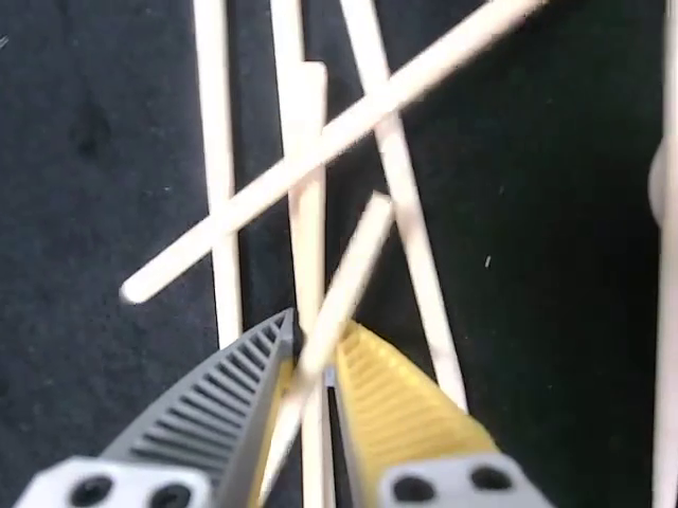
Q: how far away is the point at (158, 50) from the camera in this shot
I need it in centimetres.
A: 9.9 cm.
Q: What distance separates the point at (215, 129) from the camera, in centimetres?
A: 10.4 cm.
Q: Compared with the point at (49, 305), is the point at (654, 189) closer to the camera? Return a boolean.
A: True
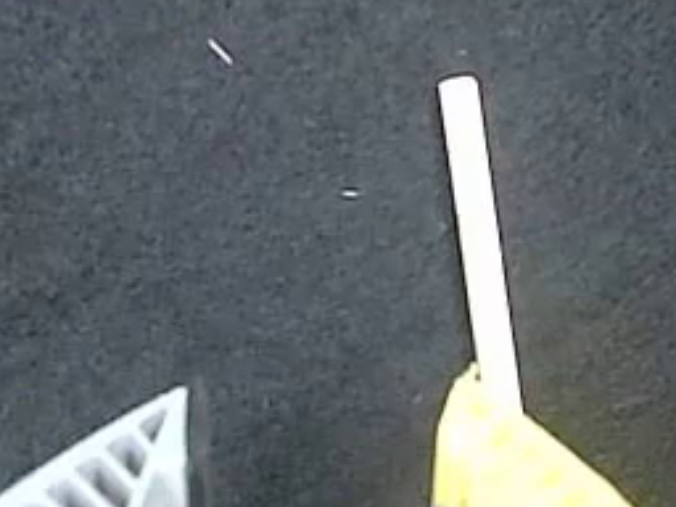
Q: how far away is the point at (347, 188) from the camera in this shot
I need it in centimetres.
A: 17.6 cm.
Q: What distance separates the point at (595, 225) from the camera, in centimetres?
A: 18.9 cm.
